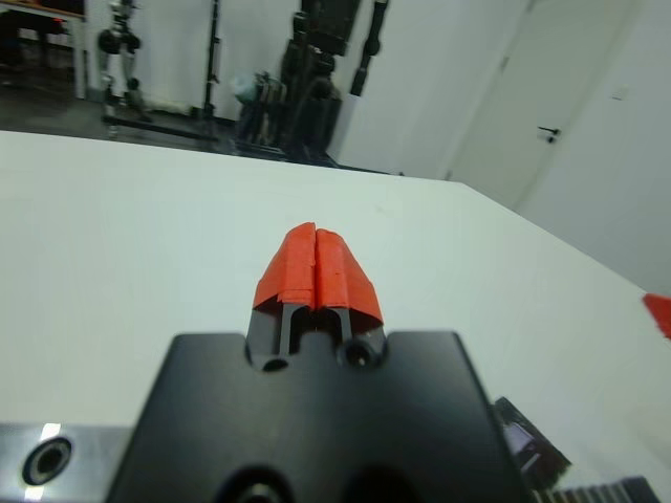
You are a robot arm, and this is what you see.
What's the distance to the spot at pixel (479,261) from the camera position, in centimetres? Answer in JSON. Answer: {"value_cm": 50.2}
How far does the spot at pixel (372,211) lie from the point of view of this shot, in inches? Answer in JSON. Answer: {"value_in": 22.1}
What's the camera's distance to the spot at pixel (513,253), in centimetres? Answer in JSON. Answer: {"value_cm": 56.9}
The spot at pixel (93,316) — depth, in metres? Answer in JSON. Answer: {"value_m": 0.231}
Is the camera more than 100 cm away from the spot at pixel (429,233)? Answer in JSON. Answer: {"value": false}
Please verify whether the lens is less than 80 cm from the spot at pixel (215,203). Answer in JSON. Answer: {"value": true}
